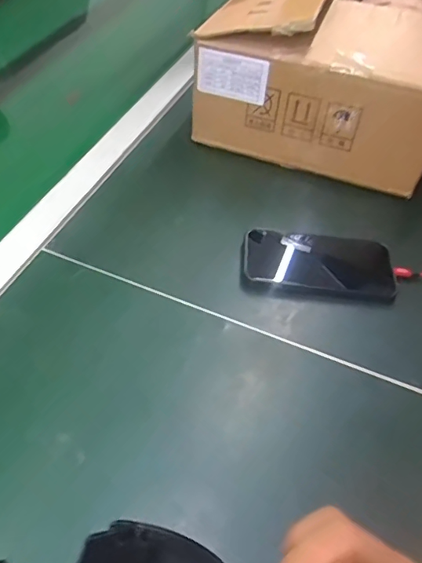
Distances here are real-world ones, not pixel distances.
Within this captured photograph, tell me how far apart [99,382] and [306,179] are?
0.35 meters

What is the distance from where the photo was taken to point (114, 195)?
557 millimetres

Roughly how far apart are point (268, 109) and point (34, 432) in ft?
1.36

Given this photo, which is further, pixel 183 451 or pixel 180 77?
pixel 180 77

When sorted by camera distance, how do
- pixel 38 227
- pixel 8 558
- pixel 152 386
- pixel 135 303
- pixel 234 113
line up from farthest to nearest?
pixel 234 113 > pixel 38 227 > pixel 135 303 > pixel 152 386 > pixel 8 558

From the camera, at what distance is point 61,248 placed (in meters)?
0.50

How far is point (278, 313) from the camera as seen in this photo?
465mm

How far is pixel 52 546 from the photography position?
1.055 ft

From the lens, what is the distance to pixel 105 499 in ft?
1.14

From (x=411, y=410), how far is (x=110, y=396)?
241 millimetres

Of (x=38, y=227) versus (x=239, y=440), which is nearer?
(x=239, y=440)

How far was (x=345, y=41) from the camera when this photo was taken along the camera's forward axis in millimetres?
578

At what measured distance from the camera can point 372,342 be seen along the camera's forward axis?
452 millimetres

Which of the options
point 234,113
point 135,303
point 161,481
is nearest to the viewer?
point 161,481

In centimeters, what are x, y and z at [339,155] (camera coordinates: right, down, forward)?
(14.4, -14.3, 57.2)

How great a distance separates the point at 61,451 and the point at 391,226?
435mm

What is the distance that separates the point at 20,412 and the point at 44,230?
20.5 centimetres

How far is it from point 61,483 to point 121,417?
0.06 metres

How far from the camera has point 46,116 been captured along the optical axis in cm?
82.1

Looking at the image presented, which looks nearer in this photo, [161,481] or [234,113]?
[161,481]

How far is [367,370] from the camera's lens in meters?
0.43

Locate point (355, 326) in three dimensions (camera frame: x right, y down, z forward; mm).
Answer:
(132, 41, 466)

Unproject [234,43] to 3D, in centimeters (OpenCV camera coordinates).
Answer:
(2.5, -25.3, 53.2)
